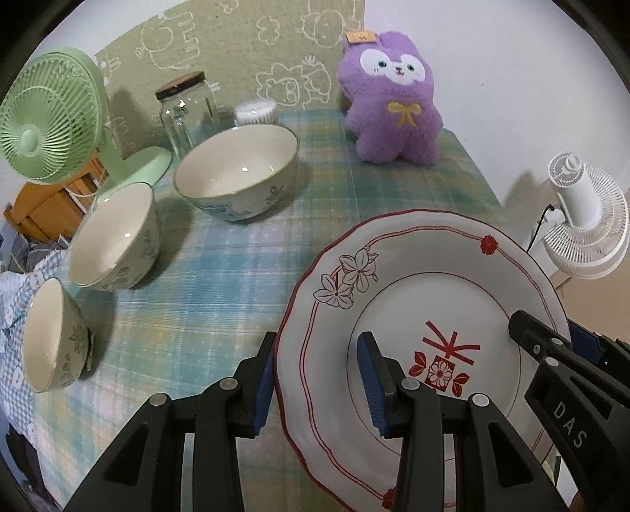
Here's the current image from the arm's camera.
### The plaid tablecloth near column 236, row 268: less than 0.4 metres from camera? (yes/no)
Yes.

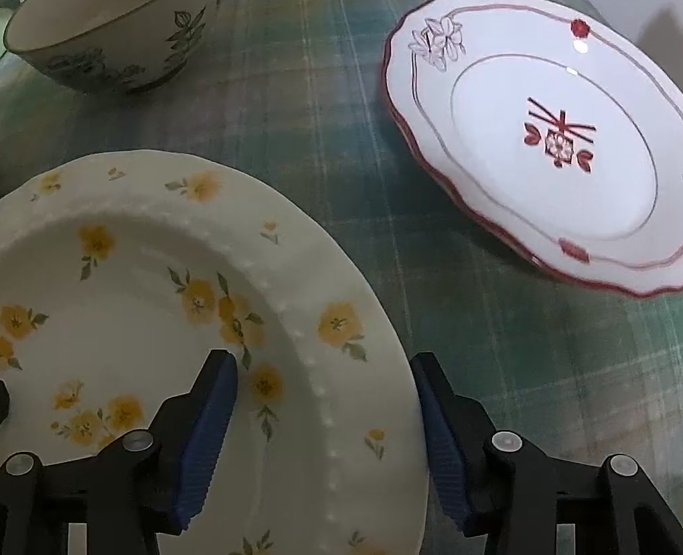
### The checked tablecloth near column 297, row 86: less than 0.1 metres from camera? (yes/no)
No.

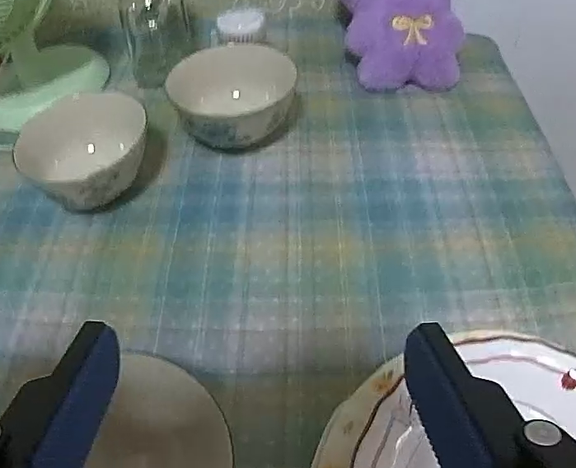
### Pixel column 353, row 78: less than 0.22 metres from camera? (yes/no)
No.

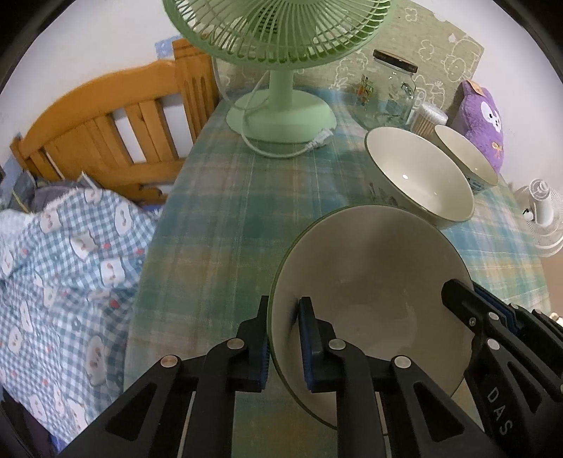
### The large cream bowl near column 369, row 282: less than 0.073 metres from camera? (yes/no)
No.

